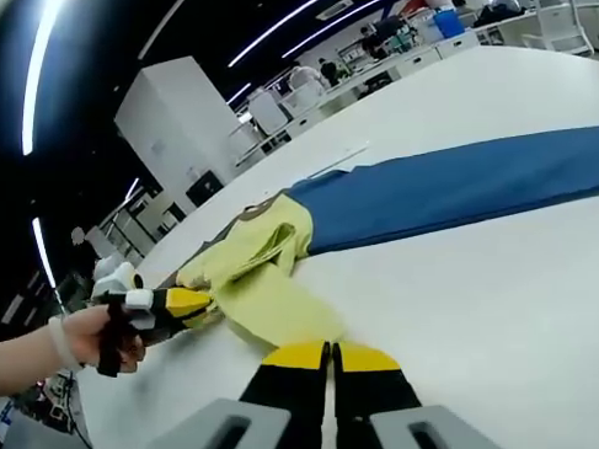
<question>What's the extra depth of the surface at 373,19 beyond the surface at 340,230, in millimetres?</question>
<answer>The surface at 373,19 is farther by 4094mm.</answer>
<question>What's the extra depth of the surface at 191,186 beyond the surface at 547,255, in millimetres?</question>
<answer>The surface at 191,186 is farther by 2696mm.</answer>
<question>What's the extra depth of the surface at 226,326 beyond the surface at 483,229, in millimetres?</question>
<answer>The surface at 226,326 is farther by 104mm.</answer>
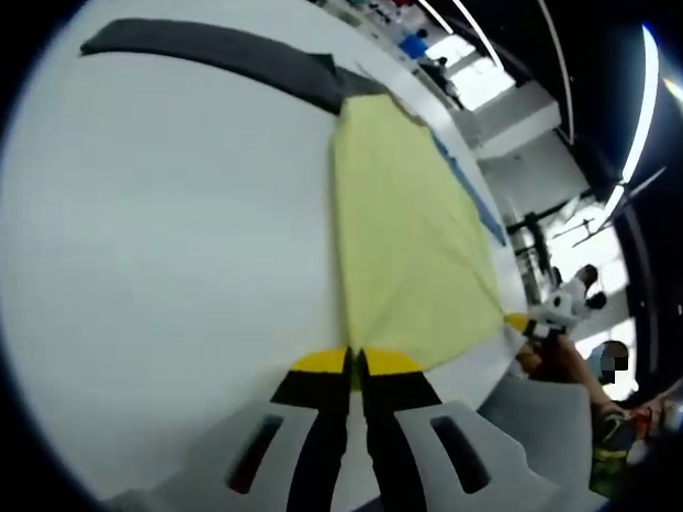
<question>What's the extra depth of the surface at 356,135 beyond the surface at 169,246, in millimetres?</question>
<answer>The surface at 356,135 is farther by 117mm.</answer>
<question>What's the extra depth of the surface at 369,174 beyond the surface at 299,352, in millimetres?</question>
<answer>The surface at 369,174 is farther by 86mm.</answer>
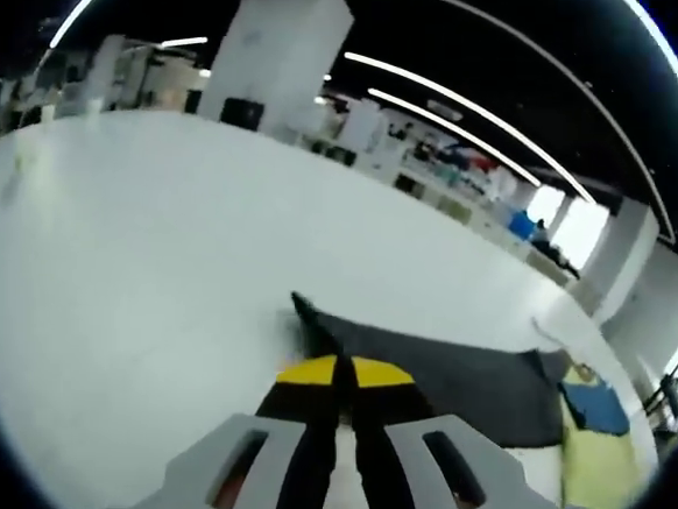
<question>What's the extra depth of the surface at 489,171 beyond the surface at 340,176, in millimetres?</question>
<answer>The surface at 489,171 is farther by 4292mm.</answer>
<question>What's the extra depth of the surface at 505,101 beyond the surface at 541,333, in millimetres?</question>
<answer>The surface at 505,101 is farther by 2587mm.</answer>
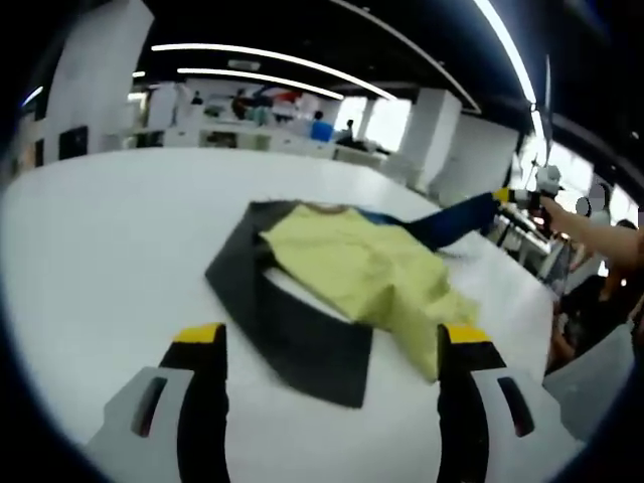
<question>What's the extra depth of the surface at 383,125 beyond the surface at 442,89, in millimetres?</question>
<answer>The surface at 383,125 is farther by 1840mm.</answer>
<question>What's the extra depth of the surface at 433,136 beyond the surface at 290,382, in millimetres?</question>
<answer>The surface at 433,136 is farther by 3286mm.</answer>
